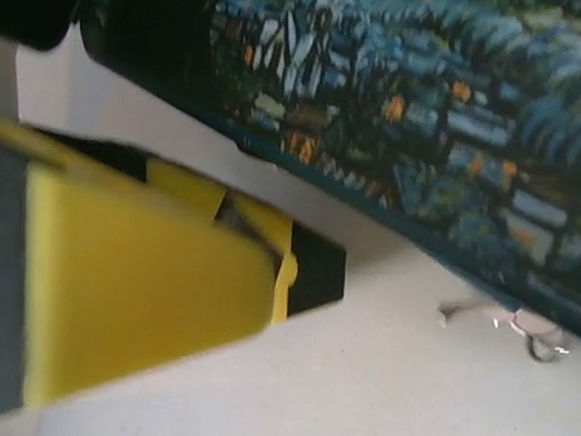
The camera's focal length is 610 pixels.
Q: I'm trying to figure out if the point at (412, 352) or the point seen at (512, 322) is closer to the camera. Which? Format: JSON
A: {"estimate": "point seen at (512, 322)"}
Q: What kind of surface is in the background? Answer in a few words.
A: A plain, pale surface
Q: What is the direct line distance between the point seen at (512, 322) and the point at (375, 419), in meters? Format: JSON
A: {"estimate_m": 0.058}
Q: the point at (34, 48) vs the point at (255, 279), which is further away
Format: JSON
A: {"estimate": "point at (34, 48)"}
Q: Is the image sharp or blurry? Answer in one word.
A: Blurry
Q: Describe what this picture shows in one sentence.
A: A yellow and black gripper part is next to a dark object painted with a blue and orange village scene, with a small pinkish item with a metal ring on the pale surface nearby.
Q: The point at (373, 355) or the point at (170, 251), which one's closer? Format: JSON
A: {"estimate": "point at (170, 251)"}
